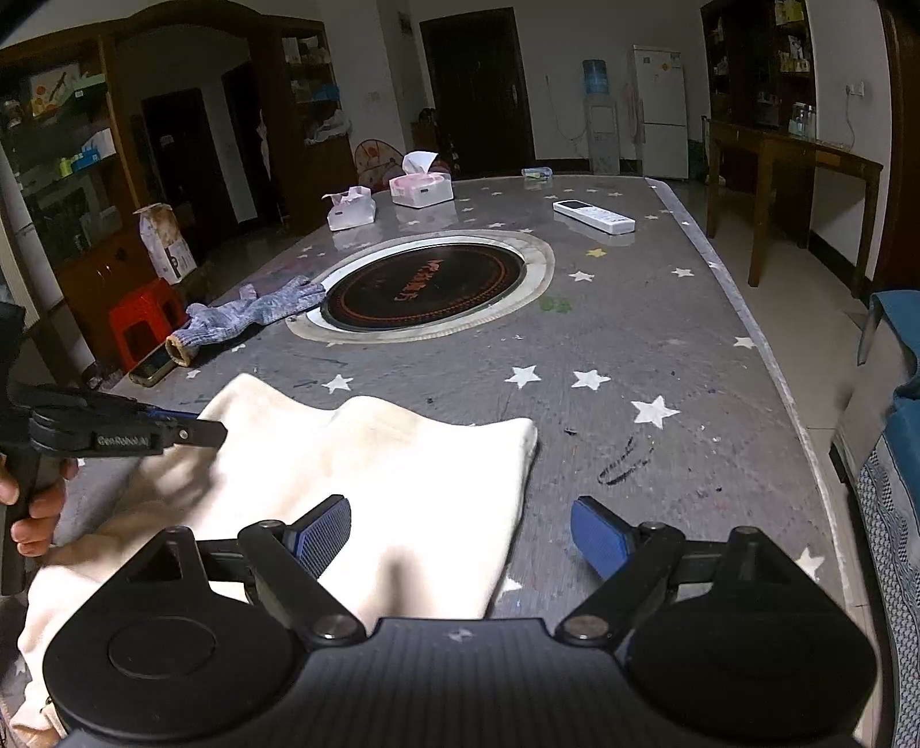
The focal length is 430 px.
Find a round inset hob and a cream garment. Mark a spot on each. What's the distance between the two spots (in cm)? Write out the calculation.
Round inset hob: pixel (429, 284), depth: about 46.7 cm
Cream garment: pixel (436, 494), depth: about 21.8 cm
Difference across the image: about 17.8 cm
Depth difference = 46.7 - 21.8 = 24.9 cm
Distance = sqrt(difference across the image^2 + depth difference^2) = sqrt(17.8^2 + 24.9^2) = 30.6 cm
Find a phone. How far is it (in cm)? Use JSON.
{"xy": [158, 365], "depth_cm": 41.6}
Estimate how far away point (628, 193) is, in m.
0.697
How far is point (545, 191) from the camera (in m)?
0.749
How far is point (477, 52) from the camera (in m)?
3.539
